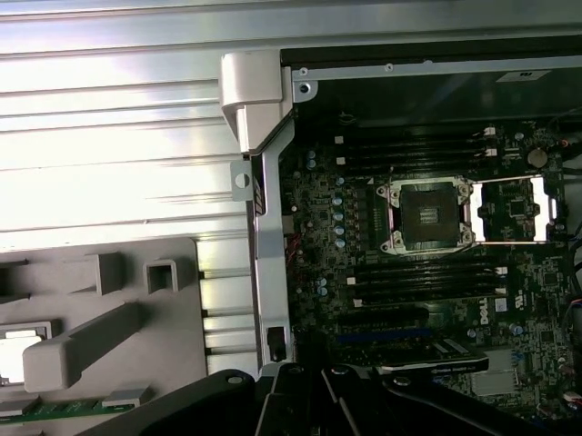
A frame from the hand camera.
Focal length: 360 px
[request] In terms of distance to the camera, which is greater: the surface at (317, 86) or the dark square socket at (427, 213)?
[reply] The dark square socket at (427, 213), it's more distant.
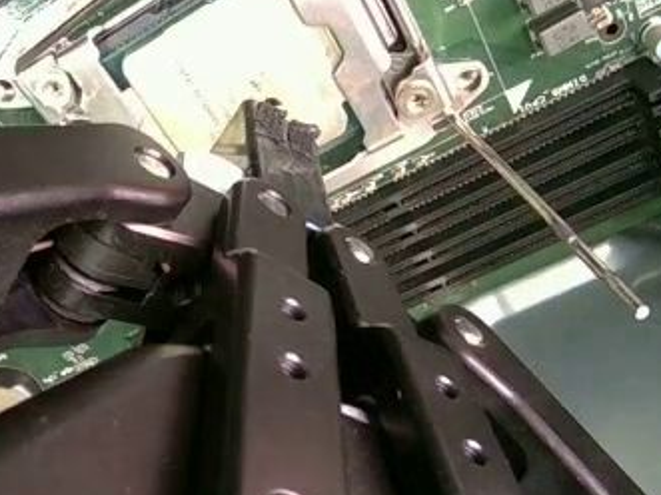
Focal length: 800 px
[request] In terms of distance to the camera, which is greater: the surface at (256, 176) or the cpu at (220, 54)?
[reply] The cpu at (220, 54), it's more distant.
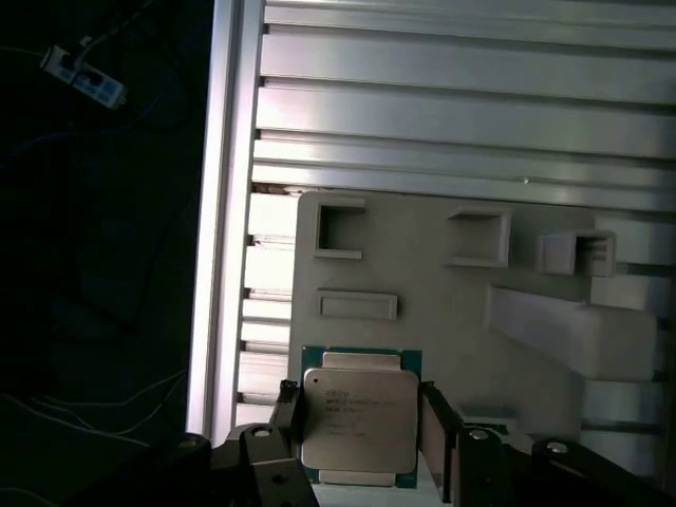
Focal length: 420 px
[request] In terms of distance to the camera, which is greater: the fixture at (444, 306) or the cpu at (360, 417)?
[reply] The fixture, it's more distant.
